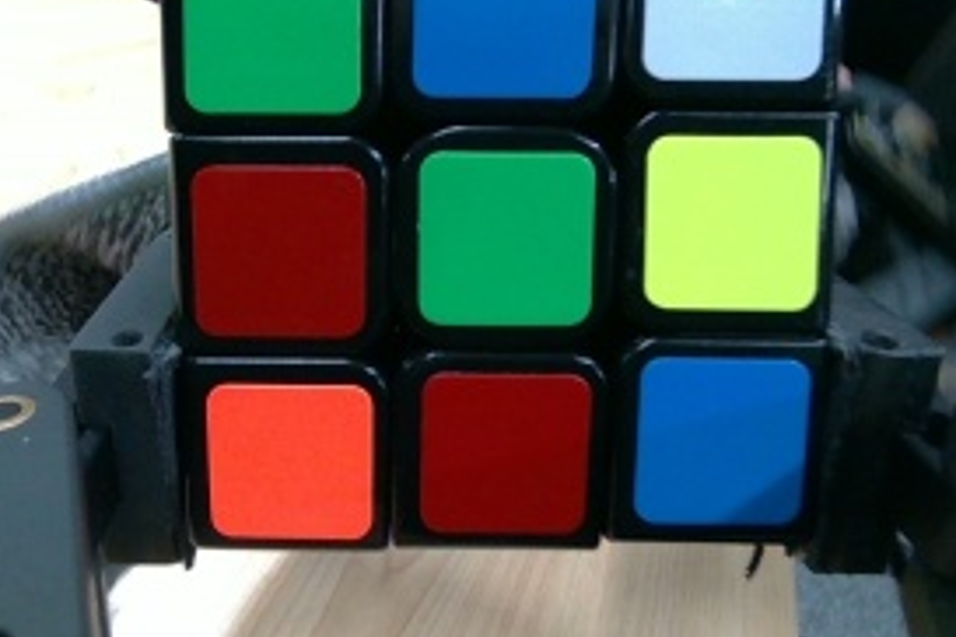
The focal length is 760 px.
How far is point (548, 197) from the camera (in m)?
0.072
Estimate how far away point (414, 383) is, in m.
0.076
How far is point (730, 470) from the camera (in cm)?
7.5
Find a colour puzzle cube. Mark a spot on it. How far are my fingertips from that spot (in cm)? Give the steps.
Where the fingertips would meet: pixel (452, 268), depth ≈ 11.2 cm
Colour puzzle cube: pixel (502, 85), depth ≈ 7.1 cm
Ahead = object depth - fingertip depth = 7.1 - 11.2 = -4.1 cm
Right of the fingertips ≈ 0.1 cm
Down from the fingertips ≈ -1.8 cm
Straight-line distance = √(ahead² + right² + down²) = √((-4.1)² + 0.1² + (-1.8)²) = 4.5 cm
